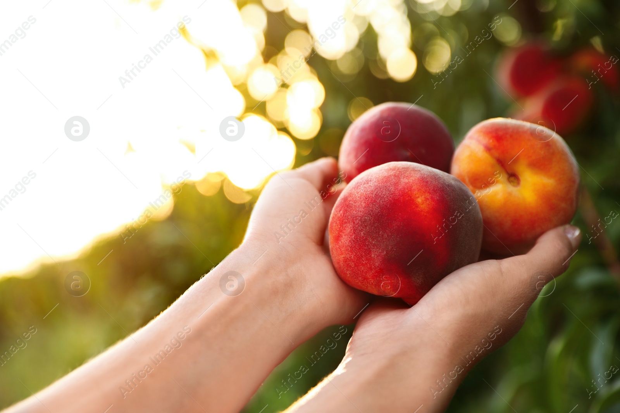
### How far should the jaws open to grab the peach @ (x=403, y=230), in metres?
0.073

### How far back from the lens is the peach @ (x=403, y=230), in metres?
0.219

